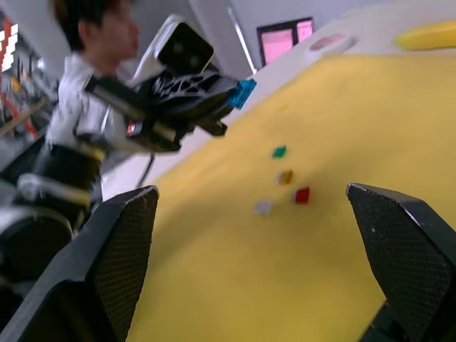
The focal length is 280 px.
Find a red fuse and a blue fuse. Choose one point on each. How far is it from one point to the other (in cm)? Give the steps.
Red fuse: at (300, 197), depth ≈ 30.1 cm
Blue fuse: at (246, 85), depth ≈ 15.6 cm
Gap across the image ≈ 10.2 cm
Depth gap = 30.1 - 15.6 = 14.5 cm
Total distance = √(gap across the image² + depth gap²) = √(10.2² + 14.5²) = 17.7 cm
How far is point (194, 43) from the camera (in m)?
0.25
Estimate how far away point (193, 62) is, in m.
0.25
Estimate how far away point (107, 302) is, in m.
0.06
